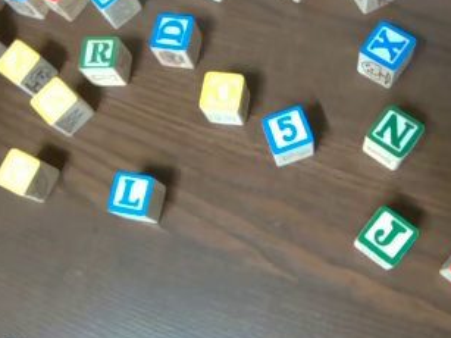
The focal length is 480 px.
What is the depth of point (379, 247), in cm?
31.3
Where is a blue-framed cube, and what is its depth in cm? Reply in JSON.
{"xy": [387, 52], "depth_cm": 34.1}
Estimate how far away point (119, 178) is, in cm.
35.2
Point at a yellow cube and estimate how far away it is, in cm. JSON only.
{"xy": [224, 100], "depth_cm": 35.3}
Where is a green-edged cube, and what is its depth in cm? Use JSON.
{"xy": [395, 131], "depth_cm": 32.7}
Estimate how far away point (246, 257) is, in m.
0.356
